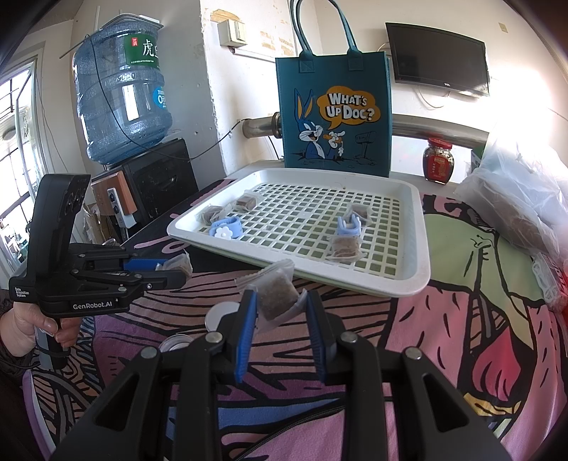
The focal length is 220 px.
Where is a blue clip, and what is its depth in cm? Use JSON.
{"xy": [344, 229], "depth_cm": 22.8}
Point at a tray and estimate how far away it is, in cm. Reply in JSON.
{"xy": [294, 220], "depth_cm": 29.8}
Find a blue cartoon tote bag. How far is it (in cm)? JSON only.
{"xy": [336, 116], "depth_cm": 41.8}
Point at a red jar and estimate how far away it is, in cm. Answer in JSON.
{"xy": [436, 160], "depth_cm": 37.9}
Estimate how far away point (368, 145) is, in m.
0.415
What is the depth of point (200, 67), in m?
0.416
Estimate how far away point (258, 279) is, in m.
0.131
